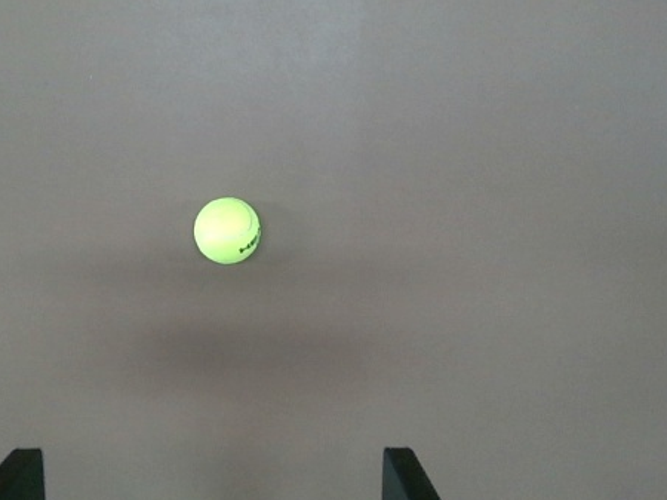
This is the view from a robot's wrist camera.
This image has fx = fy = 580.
forward distance from the jaw tips along the tool axis to the yellow-green tennis ball located at (226, 224): 0.391 meters
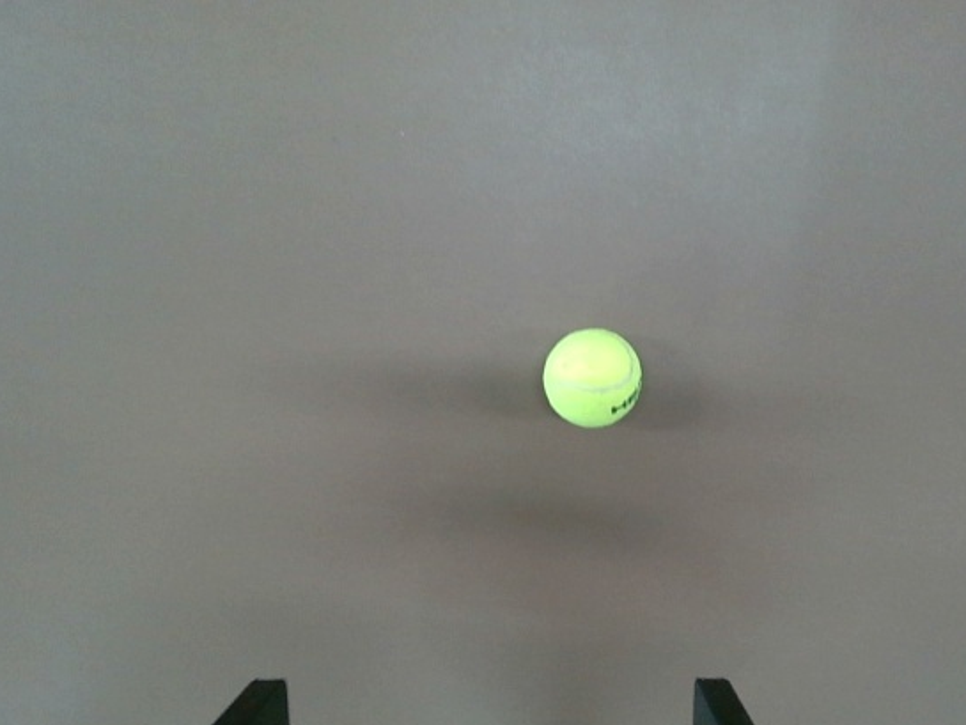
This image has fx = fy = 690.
forward distance from the jaw tips along the tool axis to the yellow-green tennis ball located at (592, 371): 0.278 meters
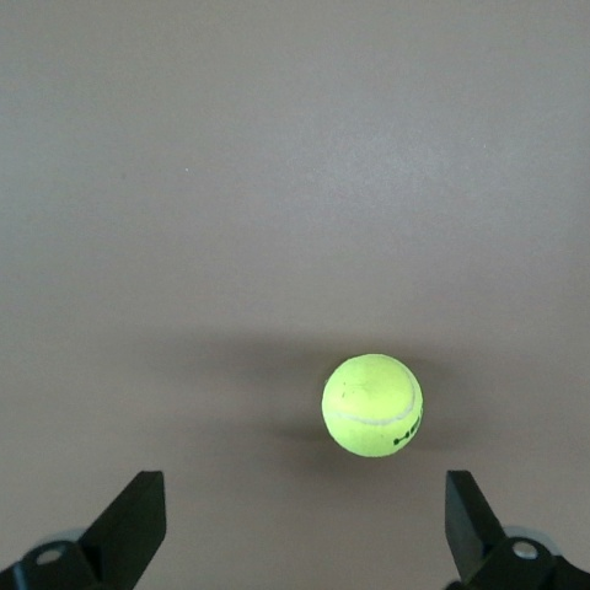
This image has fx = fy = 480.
forward distance from the jaw tips along the tool axis to the yellow-green tennis ball located at (373, 398): 0.123 meters
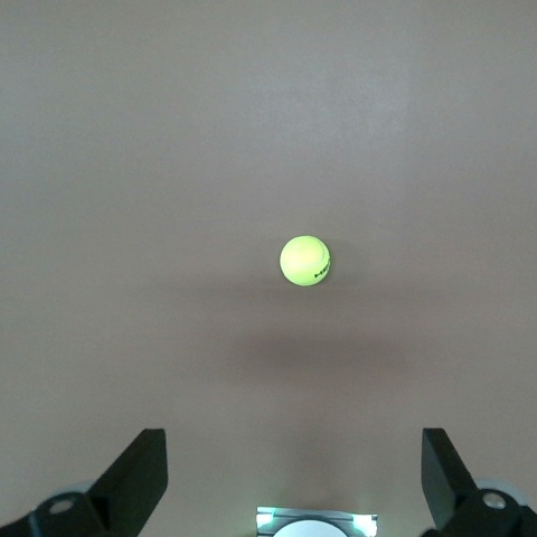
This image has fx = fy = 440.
forward distance from the jaw tips along the tool axis to the yellow-green tennis ball located at (305, 254): 0.390 meters
